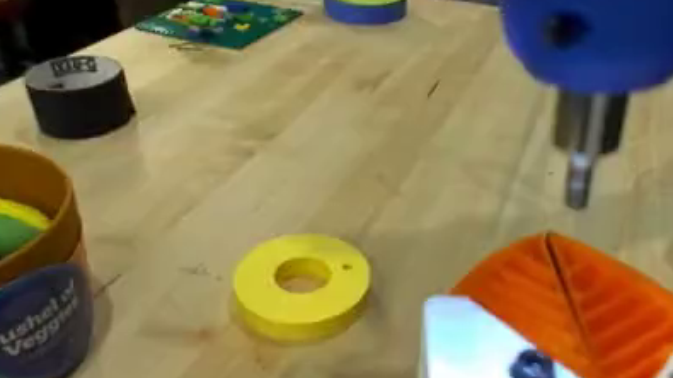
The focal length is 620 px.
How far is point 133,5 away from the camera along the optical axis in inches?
95.99

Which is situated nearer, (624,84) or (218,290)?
(624,84)

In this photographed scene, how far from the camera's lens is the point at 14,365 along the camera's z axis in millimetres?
322

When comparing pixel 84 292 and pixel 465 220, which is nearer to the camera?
pixel 84 292

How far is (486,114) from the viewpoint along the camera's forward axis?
63.7cm

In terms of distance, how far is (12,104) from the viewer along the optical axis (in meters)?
0.665

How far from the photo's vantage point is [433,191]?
51.7 cm

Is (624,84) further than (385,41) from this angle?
No

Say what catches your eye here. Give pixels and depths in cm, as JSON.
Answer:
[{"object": "black tape roll", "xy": [82, 96], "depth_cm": 58.3}]

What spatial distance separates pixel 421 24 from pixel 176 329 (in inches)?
24.41

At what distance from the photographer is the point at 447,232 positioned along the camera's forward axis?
1.537 feet

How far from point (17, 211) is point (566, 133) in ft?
1.120

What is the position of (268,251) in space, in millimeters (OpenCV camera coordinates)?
(-46, 43, 428)

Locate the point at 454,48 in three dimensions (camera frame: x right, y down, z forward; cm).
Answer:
(15.1, -18.0, 79.3)

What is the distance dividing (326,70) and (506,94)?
0.210m

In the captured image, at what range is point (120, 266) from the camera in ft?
1.453

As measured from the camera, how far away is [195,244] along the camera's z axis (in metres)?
0.463

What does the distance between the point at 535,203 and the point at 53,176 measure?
348 mm
